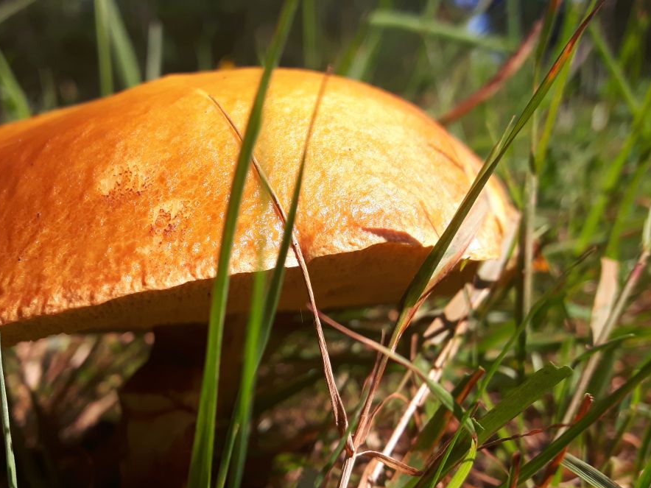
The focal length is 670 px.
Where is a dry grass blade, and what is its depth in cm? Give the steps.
Location: (312, 301)
Edges: (208, 94), (352, 451)
Apparent size = sqrt((352 - 208)^2 + (451 - 94)^2) = 385 px
True size: about 5.1 cm
Distance = focal length * true size / apparent size = 670 * 5.1 / 385 = 8.9 cm
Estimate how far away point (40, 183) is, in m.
0.090
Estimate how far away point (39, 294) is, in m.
0.080
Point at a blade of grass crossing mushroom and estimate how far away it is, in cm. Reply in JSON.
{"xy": [260, 324], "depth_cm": 7.0}
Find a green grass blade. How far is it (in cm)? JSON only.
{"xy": [484, 433], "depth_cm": 8.4}
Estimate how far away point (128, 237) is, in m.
0.081
